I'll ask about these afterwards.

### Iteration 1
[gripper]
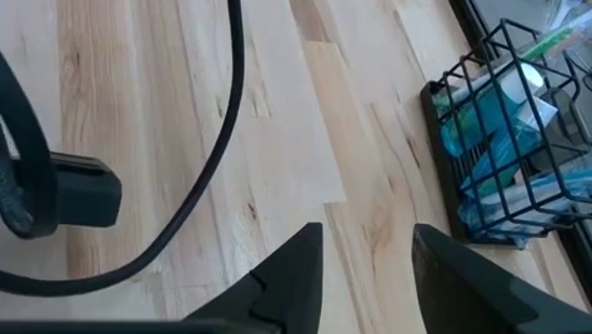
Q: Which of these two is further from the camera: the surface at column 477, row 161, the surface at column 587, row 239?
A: The surface at column 587, row 239.
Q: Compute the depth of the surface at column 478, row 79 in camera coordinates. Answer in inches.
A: 12.5 inches.

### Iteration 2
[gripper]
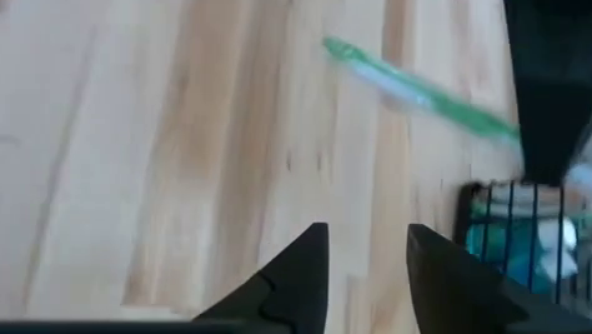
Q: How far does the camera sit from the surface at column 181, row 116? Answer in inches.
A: 10.6 inches.
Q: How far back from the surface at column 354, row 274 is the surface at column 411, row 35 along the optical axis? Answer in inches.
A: 3.2 inches.

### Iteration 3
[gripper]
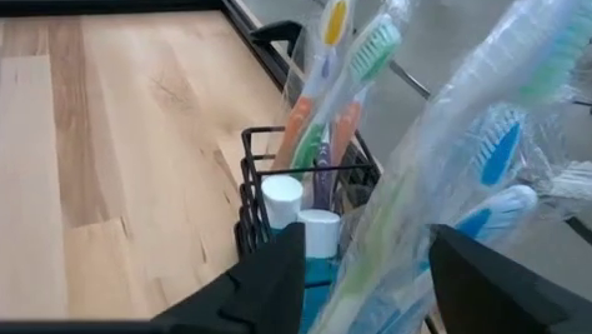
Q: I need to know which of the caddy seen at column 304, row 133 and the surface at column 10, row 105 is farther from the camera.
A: The surface at column 10, row 105.
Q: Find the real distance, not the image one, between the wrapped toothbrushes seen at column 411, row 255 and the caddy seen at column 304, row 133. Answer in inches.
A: 4.2 inches.
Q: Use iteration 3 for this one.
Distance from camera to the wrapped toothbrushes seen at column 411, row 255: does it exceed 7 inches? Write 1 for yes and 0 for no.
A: 0

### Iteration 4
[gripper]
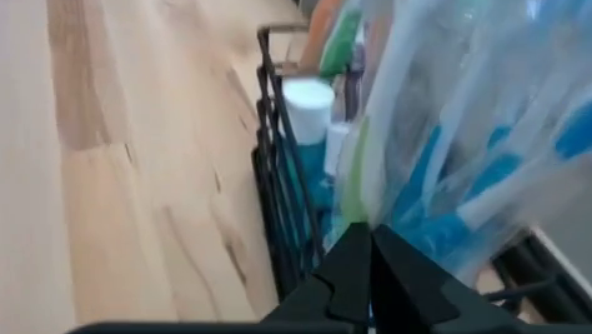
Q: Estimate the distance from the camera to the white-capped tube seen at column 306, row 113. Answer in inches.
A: 6.6 inches.
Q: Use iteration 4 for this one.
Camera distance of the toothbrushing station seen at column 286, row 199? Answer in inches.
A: 7.7 inches.
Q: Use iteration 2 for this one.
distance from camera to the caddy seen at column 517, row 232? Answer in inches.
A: 12.9 inches.
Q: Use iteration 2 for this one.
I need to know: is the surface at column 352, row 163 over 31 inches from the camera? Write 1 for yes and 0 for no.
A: 0
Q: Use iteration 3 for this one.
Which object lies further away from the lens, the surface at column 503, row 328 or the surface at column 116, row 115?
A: The surface at column 116, row 115.
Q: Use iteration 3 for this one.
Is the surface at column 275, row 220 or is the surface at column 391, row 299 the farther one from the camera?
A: The surface at column 275, row 220.
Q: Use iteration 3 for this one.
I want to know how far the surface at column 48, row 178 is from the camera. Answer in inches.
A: 13.3 inches.
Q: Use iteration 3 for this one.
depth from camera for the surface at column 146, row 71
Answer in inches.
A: 18.7 inches.
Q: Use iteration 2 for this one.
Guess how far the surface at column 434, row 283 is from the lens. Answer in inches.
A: 3.2 inches.
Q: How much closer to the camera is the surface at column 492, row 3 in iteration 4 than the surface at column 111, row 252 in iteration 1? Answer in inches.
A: 4.9 inches.
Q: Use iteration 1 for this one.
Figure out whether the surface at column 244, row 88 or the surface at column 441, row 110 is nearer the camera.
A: The surface at column 244, row 88.
